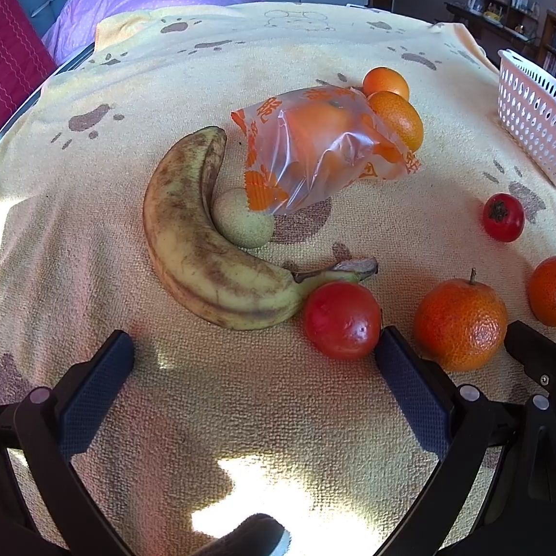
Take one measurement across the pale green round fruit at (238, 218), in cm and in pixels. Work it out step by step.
Real size ≈ 2.9 cm
Edge pixels: (217, 198), (266, 243)
Size in the image = √((266 − 217)² + (243 − 198)²) = 67 px
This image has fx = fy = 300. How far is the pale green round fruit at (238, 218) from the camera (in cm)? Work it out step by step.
Distance from the camera = focal length × real size ÷ size in the image = 300 × 2.9 ÷ 67 = 13.0 cm
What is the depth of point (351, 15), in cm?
36.4
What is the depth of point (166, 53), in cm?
27.6
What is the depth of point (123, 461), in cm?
8.3
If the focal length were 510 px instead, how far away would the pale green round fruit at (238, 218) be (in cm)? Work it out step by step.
Distance from the camera = focal length × real size ÷ size in the image = 510 × 2.9 ÷ 67 = 22.1 cm
